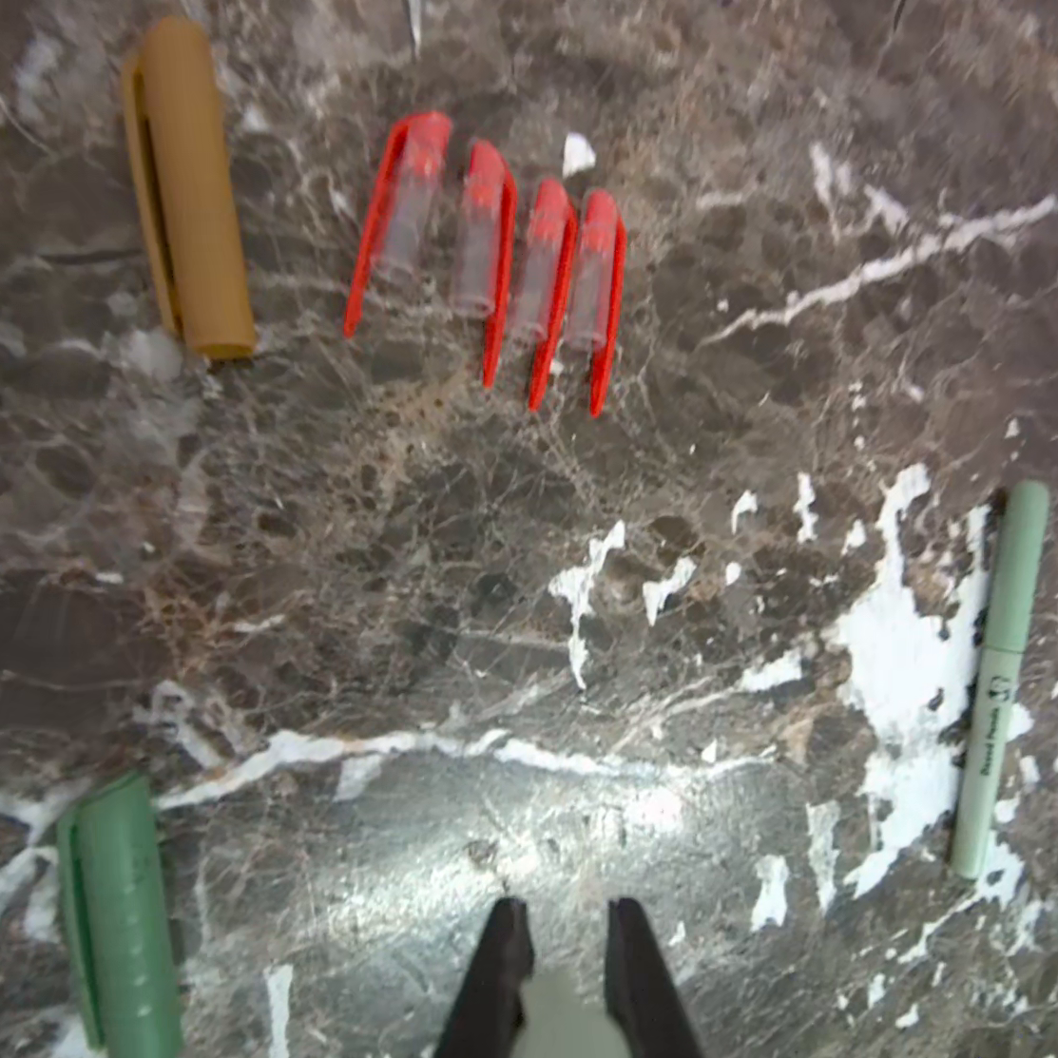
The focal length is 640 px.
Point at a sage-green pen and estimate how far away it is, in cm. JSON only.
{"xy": [1028, 505], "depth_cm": 23.3}
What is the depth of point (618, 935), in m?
0.083
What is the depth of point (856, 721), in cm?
21.9
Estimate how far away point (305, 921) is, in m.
0.152
